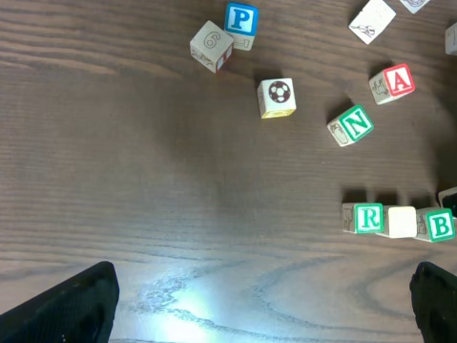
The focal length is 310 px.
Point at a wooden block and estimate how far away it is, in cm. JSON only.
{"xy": [212, 42], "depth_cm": 28.9}
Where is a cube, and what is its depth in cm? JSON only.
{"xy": [351, 126], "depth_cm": 30.5}
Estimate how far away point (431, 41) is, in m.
0.363
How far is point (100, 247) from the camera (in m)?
0.287
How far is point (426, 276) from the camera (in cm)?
8.5
